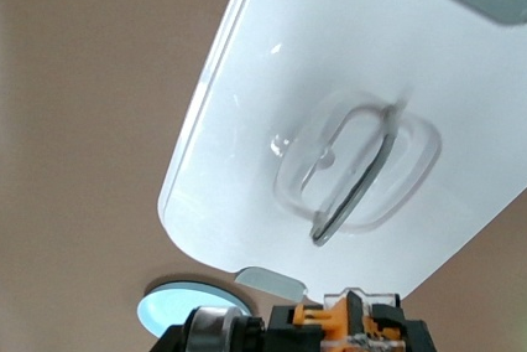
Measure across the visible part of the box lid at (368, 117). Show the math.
Actual size: about 23.3 cm
Edges: (219, 29), (510, 200)
Apparent size = sqrt((510 - 219)^2 + (200 - 29)^2) = 338 px
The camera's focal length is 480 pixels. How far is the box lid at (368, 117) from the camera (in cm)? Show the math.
Depth = focal length * actual size / apparent size = 480 * 23.3 / 338 = 33.1 cm
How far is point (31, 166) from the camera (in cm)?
58.0
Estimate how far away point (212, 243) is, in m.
0.405
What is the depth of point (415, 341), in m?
0.139
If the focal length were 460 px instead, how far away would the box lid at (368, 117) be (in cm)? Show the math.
Depth = focal length * actual size / apparent size = 460 * 23.3 / 338 = 31.7 cm
